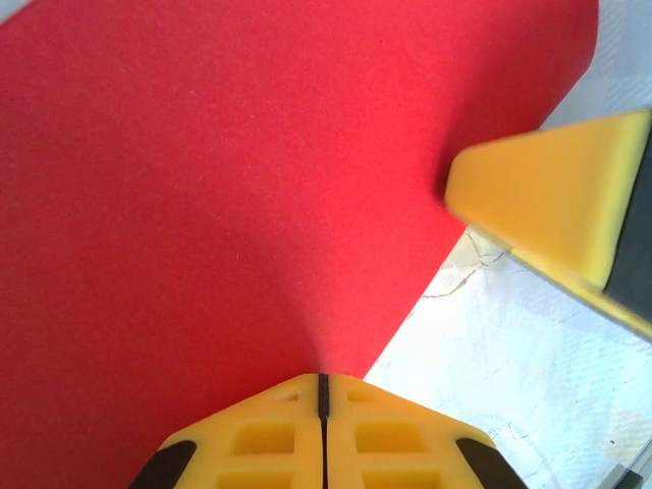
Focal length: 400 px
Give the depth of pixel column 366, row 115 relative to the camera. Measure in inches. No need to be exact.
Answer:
3
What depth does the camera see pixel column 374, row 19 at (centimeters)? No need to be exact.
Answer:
8
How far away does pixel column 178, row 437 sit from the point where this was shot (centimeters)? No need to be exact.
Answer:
6
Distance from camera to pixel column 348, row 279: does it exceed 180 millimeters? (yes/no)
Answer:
no
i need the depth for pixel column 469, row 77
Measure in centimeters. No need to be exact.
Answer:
10
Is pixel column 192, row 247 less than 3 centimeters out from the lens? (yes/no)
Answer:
no
